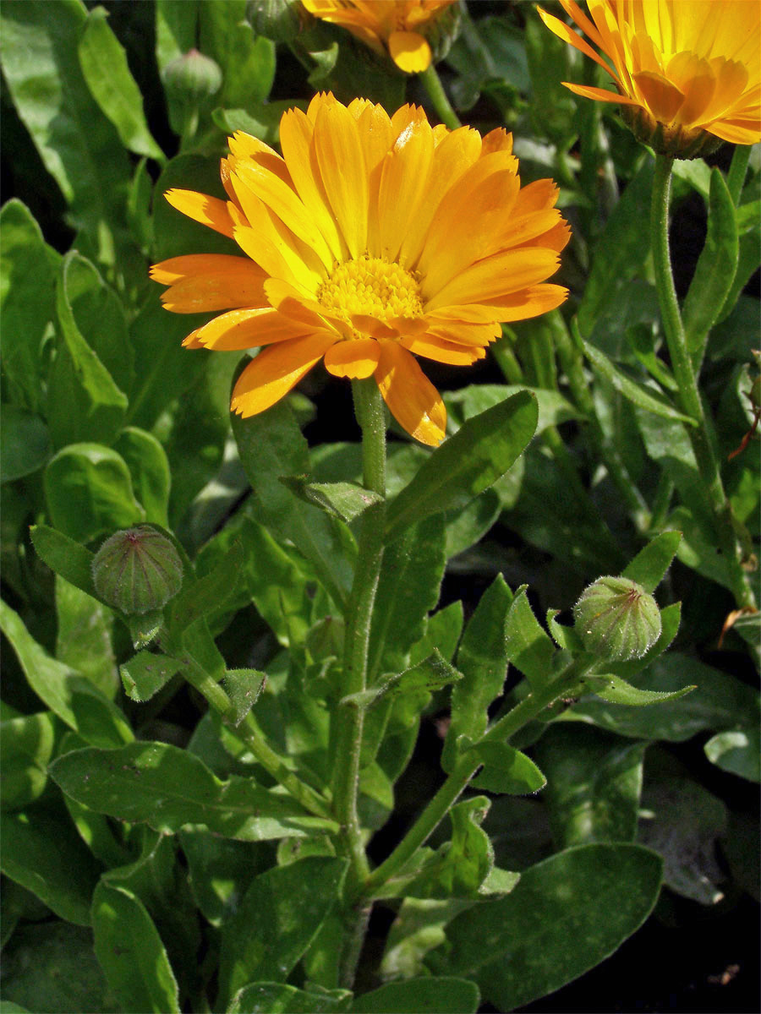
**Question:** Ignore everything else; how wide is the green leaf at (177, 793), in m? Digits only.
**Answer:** 0.013

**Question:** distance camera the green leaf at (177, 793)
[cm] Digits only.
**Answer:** 25.4

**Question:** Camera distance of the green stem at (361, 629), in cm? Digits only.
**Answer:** 23.9

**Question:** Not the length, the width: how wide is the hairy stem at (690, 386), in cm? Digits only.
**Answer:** 0.3

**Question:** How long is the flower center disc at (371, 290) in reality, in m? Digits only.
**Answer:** 0.015

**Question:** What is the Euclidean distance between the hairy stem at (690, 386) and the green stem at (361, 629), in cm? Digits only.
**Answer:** 7.6

